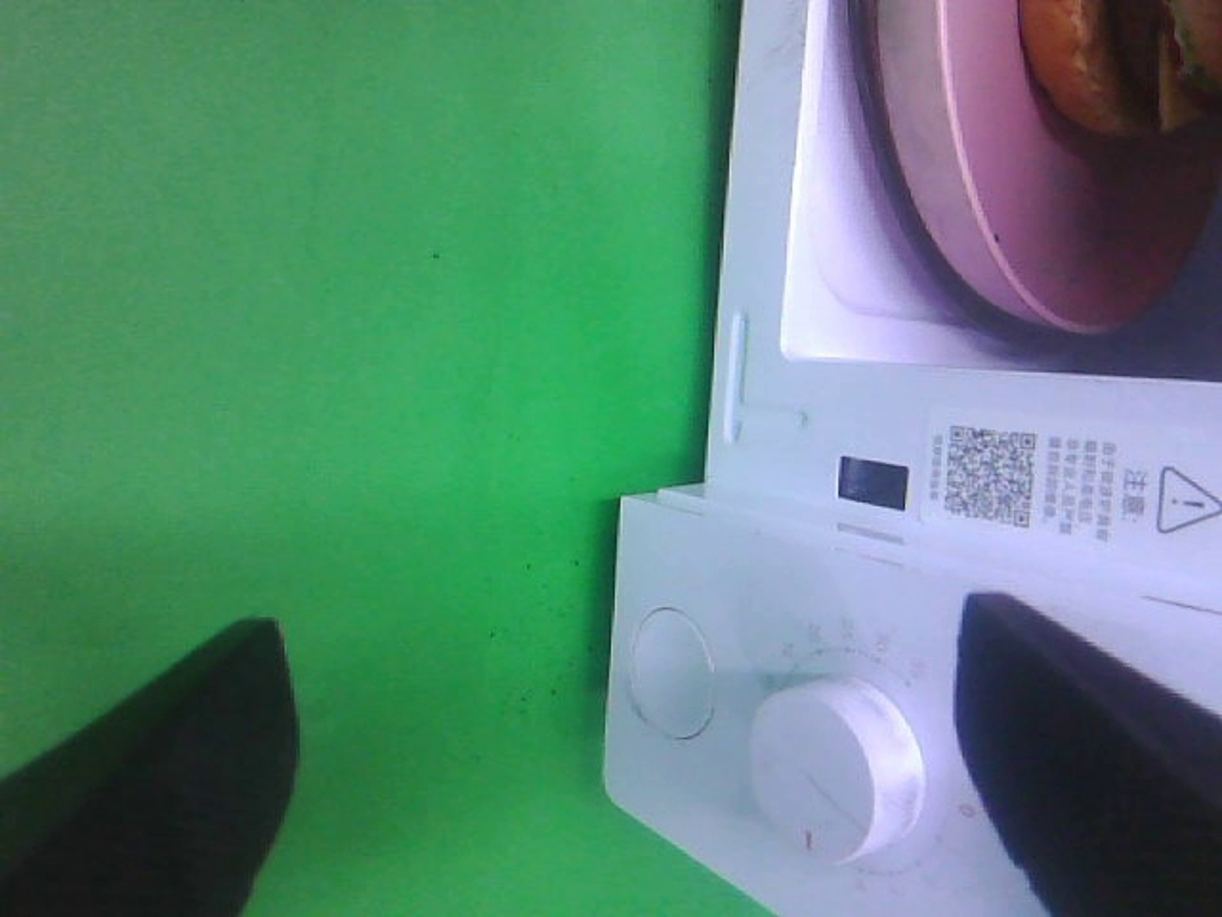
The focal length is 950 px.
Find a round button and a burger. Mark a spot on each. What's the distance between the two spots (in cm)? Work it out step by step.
Round button: pixel (671, 673), depth ≈ 27.2 cm
Burger: pixel (1117, 69), depth ≈ 31.0 cm
Offset in the image plane ≈ 23.5 cm
Depth offset = 31.0 - 27.2 = 3.8 cm
Total distance = √(offset in the image plane² + depth offset²) = √(23.5² + 3.8²) = 23.8 cm
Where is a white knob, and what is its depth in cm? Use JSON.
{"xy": [837, 763], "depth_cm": 20.6}
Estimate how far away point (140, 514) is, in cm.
21.9
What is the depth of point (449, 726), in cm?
27.9
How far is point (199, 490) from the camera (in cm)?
22.6
